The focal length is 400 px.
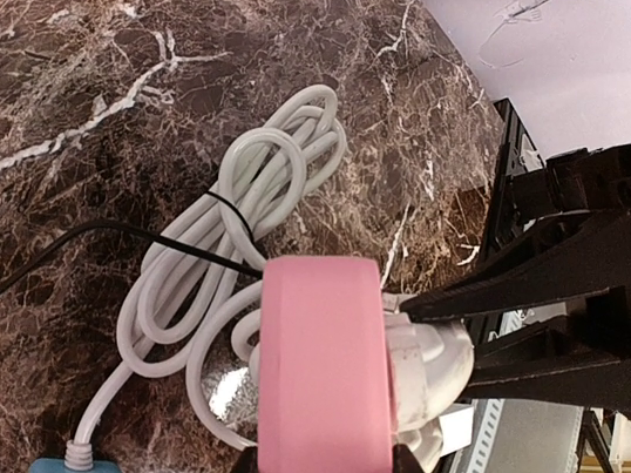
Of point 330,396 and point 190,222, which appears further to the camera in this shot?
point 190,222

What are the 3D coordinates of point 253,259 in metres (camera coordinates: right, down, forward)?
(-0.028, 0.010, 0.179)

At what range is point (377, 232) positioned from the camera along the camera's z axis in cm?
31.2

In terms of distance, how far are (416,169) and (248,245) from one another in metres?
0.236

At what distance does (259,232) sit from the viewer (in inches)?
7.58

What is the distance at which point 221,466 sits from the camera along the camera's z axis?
0.634 ft

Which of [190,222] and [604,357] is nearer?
[604,357]

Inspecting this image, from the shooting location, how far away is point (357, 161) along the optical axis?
1.035 feet

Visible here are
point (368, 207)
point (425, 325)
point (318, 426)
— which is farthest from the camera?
point (368, 207)

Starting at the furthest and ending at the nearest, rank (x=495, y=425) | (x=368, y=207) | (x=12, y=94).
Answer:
1. (x=495, y=425)
2. (x=368, y=207)
3. (x=12, y=94)

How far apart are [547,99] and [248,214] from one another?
0.621 metres

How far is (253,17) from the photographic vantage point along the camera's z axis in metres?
0.277

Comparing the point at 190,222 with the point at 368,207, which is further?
the point at 368,207

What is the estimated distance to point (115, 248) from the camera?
18.6 cm

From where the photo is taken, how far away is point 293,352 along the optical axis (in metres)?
0.088

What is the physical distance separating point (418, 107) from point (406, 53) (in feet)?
0.230

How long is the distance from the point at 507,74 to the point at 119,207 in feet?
2.057

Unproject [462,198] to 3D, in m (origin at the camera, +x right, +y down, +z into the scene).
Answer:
(0.159, -0.041, 0.415)

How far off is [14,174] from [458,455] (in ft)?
1.328

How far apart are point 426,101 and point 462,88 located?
11.9 centimetres

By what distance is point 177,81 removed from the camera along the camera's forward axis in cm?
22.6

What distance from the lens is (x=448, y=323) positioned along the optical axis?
0.378ft

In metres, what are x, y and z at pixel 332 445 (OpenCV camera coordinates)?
(0.004, 0.044, 0.078)
